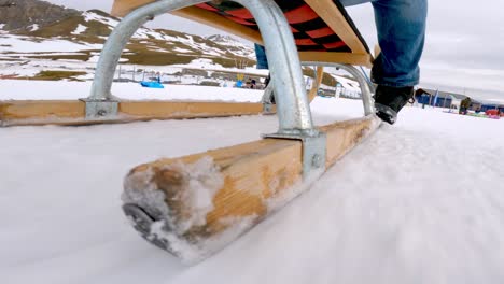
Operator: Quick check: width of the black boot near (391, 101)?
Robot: Roughly 9.7 centimeters
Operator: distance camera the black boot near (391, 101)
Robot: Roughly 109.4 centimeters
